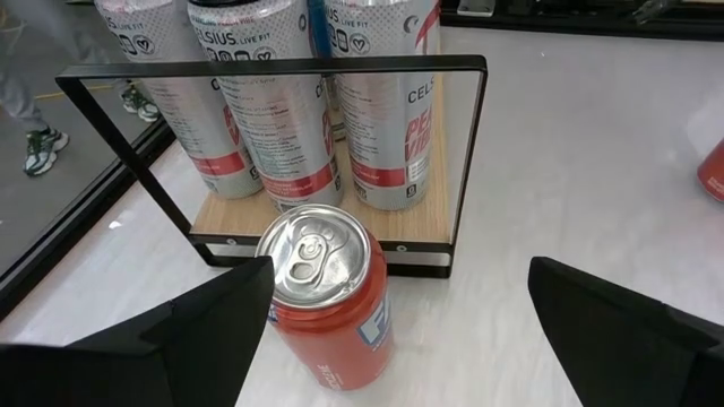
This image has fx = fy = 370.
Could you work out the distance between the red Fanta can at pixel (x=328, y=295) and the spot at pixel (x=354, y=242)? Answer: 27 millimetres.
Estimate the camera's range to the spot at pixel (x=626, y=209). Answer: 310 millimetres.
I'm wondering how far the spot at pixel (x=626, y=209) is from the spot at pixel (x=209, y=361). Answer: 349 millimetres.
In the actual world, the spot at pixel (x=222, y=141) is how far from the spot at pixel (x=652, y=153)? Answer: 385 millimetres.
